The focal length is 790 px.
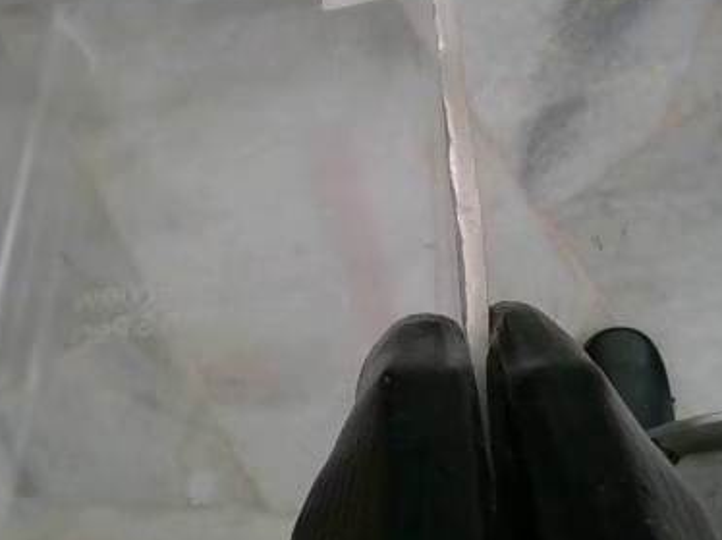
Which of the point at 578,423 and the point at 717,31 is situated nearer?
the point at 578,423

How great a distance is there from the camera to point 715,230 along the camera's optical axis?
612 millimetres

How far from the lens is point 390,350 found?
84 mm

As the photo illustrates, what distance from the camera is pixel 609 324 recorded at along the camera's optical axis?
0.621m

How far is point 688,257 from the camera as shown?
2.017ft

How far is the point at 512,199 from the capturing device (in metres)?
0.654

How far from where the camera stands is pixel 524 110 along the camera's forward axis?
663 mm

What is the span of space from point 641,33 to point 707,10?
5.6 centimetres

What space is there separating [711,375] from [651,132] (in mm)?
203

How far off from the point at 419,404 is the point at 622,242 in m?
0.598

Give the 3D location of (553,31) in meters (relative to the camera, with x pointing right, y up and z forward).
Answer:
(0.165, 0.205, 0.668)

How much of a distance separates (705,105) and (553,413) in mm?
636

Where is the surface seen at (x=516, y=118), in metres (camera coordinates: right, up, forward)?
(0.132, 0.129, 0.664)

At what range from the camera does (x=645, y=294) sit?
61.9 centimetres

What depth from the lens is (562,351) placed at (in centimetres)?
8.0

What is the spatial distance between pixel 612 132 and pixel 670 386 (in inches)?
8.41

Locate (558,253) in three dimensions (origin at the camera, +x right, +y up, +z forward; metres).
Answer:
(0.163, 0.013, 0.639)

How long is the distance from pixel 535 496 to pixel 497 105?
25.06 inches

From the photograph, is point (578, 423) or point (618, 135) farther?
point (618, 135)

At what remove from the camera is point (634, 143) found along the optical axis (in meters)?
0.637
